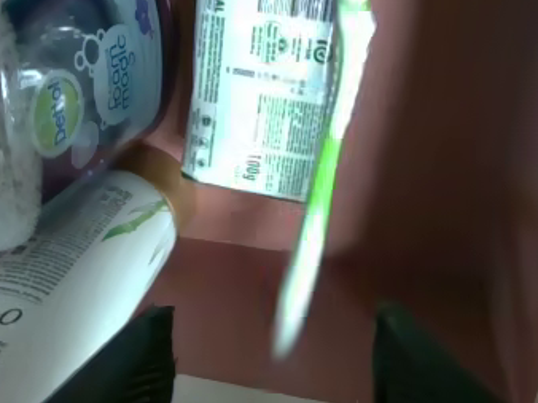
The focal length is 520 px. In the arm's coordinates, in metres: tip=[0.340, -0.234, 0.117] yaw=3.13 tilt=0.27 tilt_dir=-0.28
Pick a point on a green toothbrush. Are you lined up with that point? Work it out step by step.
Green toothbrush: pixel (328, 156)
Spot straight below the gripper: (330, 141)
Offset right in the image ≈ -0.001 m
Offset up in the image ≈ -0.006 m
Image right, in the arm's axes = (cos(yaw), sin(yaw)) = (cos(3.13), sin(3.13)) = (-1.000, 0.012)
Image up, in the arm's axes = (-sin(yaw), cos(yaw)) = (-0.012, -1.000)
Move = offset right · image right + offset up · image up = -0.001 · (-1.000, 0.012) + (-0.006) · (-0.012, -1.000) = (0.001, 0.006) m
Target = tip + move = (0.340, -0.234) + (0.001, 0.006) = (0.341, -0.228) m
Distance to move = √(0.001² + 0.006²) = 0.006 m
Lined up (within 0.02 m)? 0.006 < 0.02, so yes
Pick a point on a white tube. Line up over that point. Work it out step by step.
White tube: pixel (26, 313)
Spot straight below the gripper: (330, 141)
Offset right in the image ≈ -0.072 m
Offset up in the image ≈ -0.029 m
Image right, in the arm's axes = (cos(yaw), sin(yaw)) = (cos(3.13), sin(3.13)) = (-1.000, 0.012)
Image up, in the arm's axes = (-sin(yaw), cos(yaw)) = (-0.012, -1.000)
Move = offset right · image right + offset up · image up = -0.072 · (-1.000, 0.012) + (-0.029) · (-0.012, -1.000) = (0.072, 0.028) m
Target = tip + move = (0.340, -0.234) + (0.072, 0.028) = (0.412, -0.206) m
Distance to move = √(0.072² + 0.028²) = 0.077 m
Already lined up (within 0.02 m)? 0.077 ≥ 0.02, so no
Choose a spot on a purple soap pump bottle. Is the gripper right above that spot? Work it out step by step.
Purple soap pump bottle: pixel (74, 66)
Spot straight below the gripper: (330, 141)
Offset right in the image ≈ -0.063 m
Offset up in the image ≈ 0.035 m
Image right, in the arm's axes = (cos(yaw), sin(yaw)) = (cos(3.13), sin(3.13)) = (-1.000, 0.012)
Image up, in the arm's axes = (-sin(yaw), cos(yaw)) = (-0.012, -1.000)
Move = offset right · image right + offset up · image up = -0.063 · (-1.000, 0.012) + 0.035 · (-0.012, -1.000) = (0.063, -0.036) m
Target = tip + move = (0.340, -0.234) + (0.063, -0.036) = (0.403, -0.270) m
Distance to move = √(0.063² + (-0.036)²) = 0.073 m
Lined up (within 0.02 m)? 0.073 ≥ 0.02, so no
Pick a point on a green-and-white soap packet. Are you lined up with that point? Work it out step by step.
Green-and-white soap packet: pixel (253, 74)
Spot straight below the gripper: (330, 141)
Offset right in the image ≈ -0.028 m
Offset up in the image ≈ 0.023 m
Image right, in the arm's axes = (cos(yaw), sin(yaw)) = (cos(3.13), sin(3.13)) = (-1.000, 0.012)
Image up, in the arm's axes = (-sin(yaw), cos(yaw)) = (-0.012, -1.000)
Move = offset right · image right + offset up · image up = -0.028 · (-1.000, 0.012) + 0.023 · (-0.012, -1.000) = (0.028, -0.023) m
Target = tip + move = (0.340, -0.234) + (0.028, -0.023) = (0.368, -0.257) m
Distance to move = √(0.028² + (-0.023)²) = 0.036 m
Lined up (within 0.02 m)? 0.036 ≥ 0.02, so no
